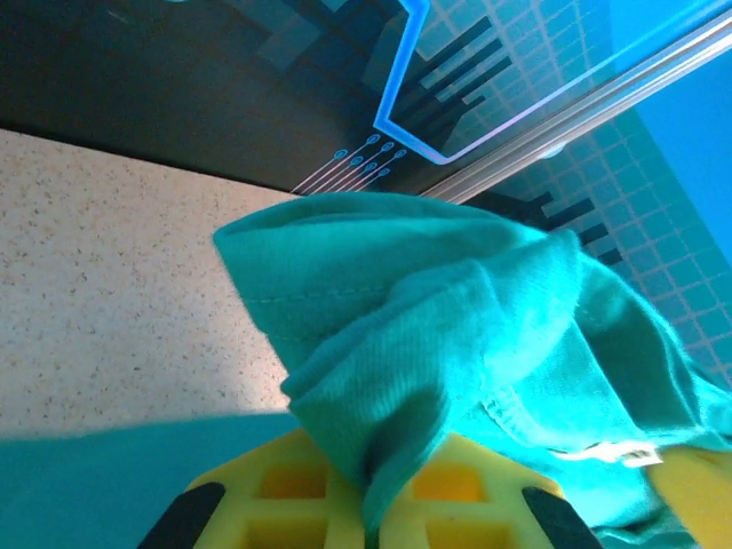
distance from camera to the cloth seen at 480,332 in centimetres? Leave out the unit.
6.4
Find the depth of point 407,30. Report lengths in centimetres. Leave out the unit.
38.3
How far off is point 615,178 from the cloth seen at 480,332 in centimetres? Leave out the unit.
69.6
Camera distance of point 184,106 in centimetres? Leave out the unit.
35.9
